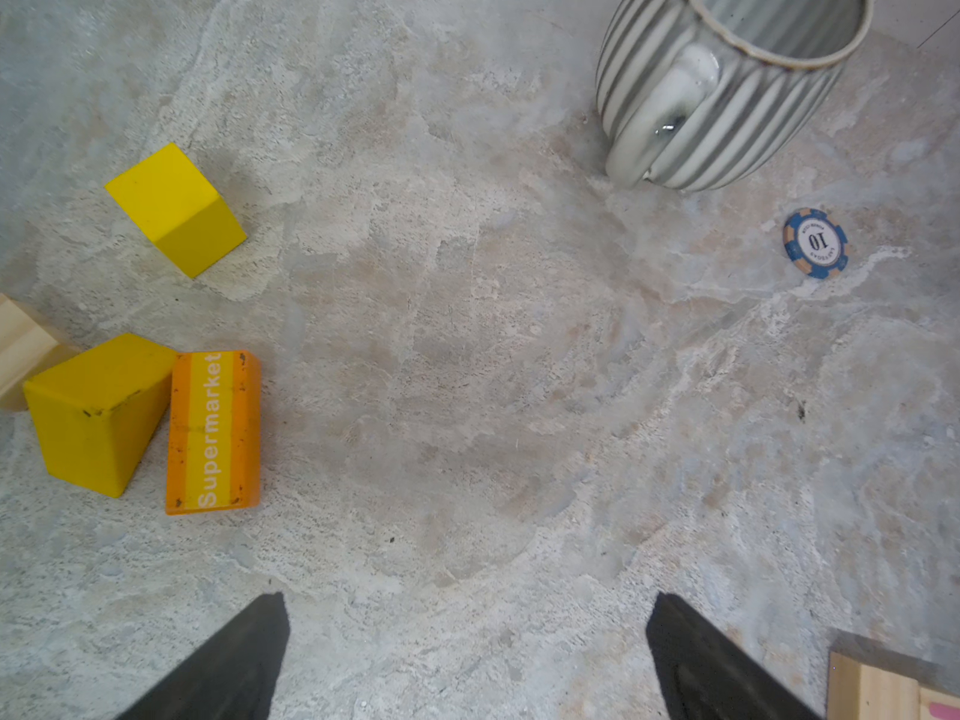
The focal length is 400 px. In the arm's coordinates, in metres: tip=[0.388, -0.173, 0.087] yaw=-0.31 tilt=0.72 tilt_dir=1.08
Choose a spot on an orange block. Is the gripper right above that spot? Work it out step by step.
Orange block: pixel (214, 426)
Where the gripper would land: (436, 559)
Offset right in the picture ≈ -0.088 m
Offset up in the picture ≈ 0.051 m
Picture right, in the arm's axes = (cos(yaw), sin(yaw)) = (cos(-0.31), sin(-0.31)) = (0.952, -0.305)
Picture up, in the arm's axes = (-sin(yaw), cos(yaw)) = (0.305, 0.952)
Move = offset right × picture right + offset up × picture up = -0.088 × (0.952, -0.305) + 0.051 × (0.305, 0.952) = (-0.068, 0.075) m
New position = tip + move = (0.388, -0.173) + (-0.068, 0.075) = (0.320, -0.098) m
Distance to move = √((-0.068)² + 0.075²) = 0.101 m
Lined up (within 0.02 m)? 0.101 ≥ 0.02, so no
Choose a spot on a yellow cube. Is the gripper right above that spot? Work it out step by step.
Yellow cube: pixel (166, 196)
Where the gripper would land: (436, 559)
Offset right in the picture ≈ -0.109 m
Offset up in the picture ≈ 0.132 m
Picture right, in the arm's axes = (cos(yaw), sin(yaw)) = (cos(-0.31), sin(-0.31)) = (0.952, -0.305)
Picture up, in the arm's axes = (-sin(yaw), cos(yaw)) = (0.305, 0.952)
Move = offset right × picture right + offset up × picture up = -0.109 × (0.952, -0.305) + 0.132 × (0.305, 0.952) = (-0.064, 0.159) m
New position = tip + move = (0.388, -0.173) + (-0.064, 0.159) = (0.324, -0.014) m
Distance to move = √((-0.064)² + 0.159²) = 0.171 m
Lined up (within 0.02 m)? 0.171 ≥ 0.02, so no
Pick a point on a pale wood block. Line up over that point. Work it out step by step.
Pale wood block: pixel (870, 693)
Where the gripper would land: (436, 559)
Offset right in the picture ≈ 0.189 m
Offset up in the picture ≈ -0.054 m
Picture right, in the arm's axes = (cos(yaw), sin(yaw)) = (cos(-0.31), sin(-0.31)) = (0.952, -0.305)
Picture up, in the arm's axes = (-sin(yaw), cos(yaw)) = (0.305, 0.952)
Move = offset right × picture right + offset up × picture up = 0.189 × (0.952, -0.305) + (-0.054) × (0.305, 0.952) = (0.163, -0.109) m
New position = tip + move = (0.388, -0.173) + (0.163, -0.109) = (0.551, -0.282) m
Distance to move = √(0.163² + (-0.109)²) = 0.196 m
Lined up to begin with (within 0.02 m)? 0.196 ≥ 0.02, so no
